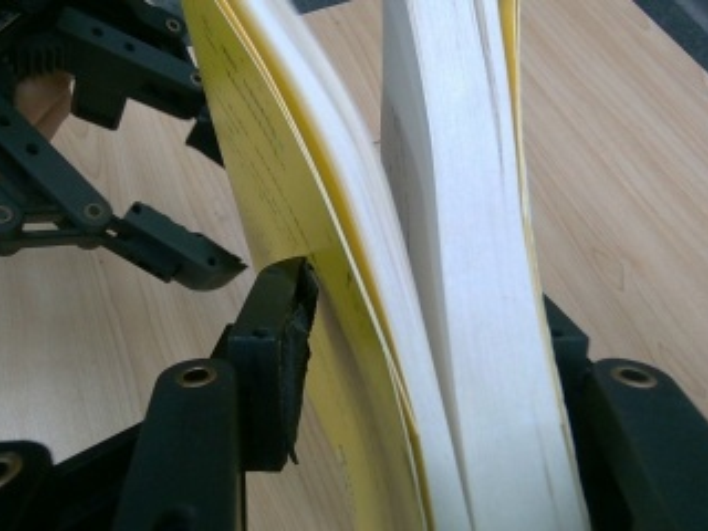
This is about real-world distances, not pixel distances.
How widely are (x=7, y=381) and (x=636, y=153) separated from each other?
1.432 feet

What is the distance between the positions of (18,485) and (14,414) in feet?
0.857

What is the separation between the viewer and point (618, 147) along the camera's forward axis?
1.161 ft

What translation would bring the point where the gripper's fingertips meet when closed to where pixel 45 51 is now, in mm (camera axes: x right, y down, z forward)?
(-107, -75, 40)

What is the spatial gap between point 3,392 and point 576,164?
1.287ft

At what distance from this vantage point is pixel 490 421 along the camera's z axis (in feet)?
0.218

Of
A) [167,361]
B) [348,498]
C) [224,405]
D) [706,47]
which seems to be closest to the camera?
[224,405]

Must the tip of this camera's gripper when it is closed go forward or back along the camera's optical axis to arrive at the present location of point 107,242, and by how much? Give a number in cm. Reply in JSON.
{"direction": "forward", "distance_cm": 3.2}

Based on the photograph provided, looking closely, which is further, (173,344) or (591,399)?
(173,344)

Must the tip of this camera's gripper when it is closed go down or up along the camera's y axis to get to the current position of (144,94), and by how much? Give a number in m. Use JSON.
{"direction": "up", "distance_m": 0.068}

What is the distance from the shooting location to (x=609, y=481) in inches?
2.57

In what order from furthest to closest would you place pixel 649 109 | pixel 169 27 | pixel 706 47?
pixel 706 47
pixel 649 109
pixel 169 27

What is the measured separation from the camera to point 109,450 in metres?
0.065

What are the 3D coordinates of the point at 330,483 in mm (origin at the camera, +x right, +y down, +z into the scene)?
(-12, 114, 252)

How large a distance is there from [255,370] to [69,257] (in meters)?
0.282

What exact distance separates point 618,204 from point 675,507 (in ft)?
1.079

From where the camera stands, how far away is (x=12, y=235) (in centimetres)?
12.7

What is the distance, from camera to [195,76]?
170 millimetres

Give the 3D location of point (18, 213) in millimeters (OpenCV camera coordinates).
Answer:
(-91, -14, 129)

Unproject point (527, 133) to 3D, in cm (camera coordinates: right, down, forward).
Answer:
(12.8, -9.7, 35.6)

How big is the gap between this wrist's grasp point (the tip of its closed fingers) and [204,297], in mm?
206

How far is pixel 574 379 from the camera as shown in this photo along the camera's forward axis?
75mm

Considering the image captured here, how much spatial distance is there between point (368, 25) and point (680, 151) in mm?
260

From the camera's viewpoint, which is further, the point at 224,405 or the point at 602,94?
the point at 602,94

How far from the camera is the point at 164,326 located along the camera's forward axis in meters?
0.284

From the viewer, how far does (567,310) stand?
11.72 inches

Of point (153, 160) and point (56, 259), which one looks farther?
point (153, 160)
